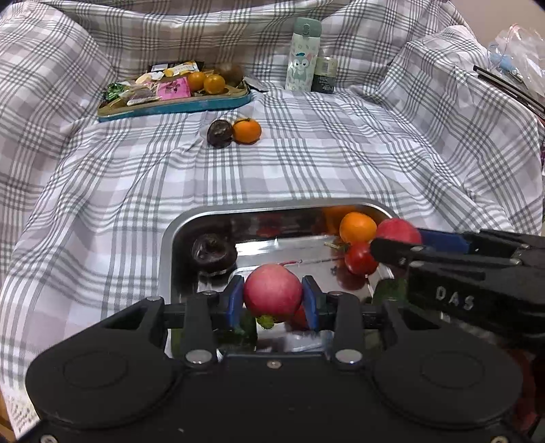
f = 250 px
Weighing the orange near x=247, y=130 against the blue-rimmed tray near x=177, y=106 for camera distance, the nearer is the orange.
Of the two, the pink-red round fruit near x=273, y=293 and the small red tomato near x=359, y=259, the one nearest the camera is the pink-red round fruit.
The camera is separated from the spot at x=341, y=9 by 431 mm.
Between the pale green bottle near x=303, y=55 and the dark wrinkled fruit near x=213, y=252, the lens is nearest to the dark wrinkled fruit.
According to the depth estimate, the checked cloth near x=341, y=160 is 351 mm from the camera.
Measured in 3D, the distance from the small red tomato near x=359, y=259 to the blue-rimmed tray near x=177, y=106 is 382 mm.
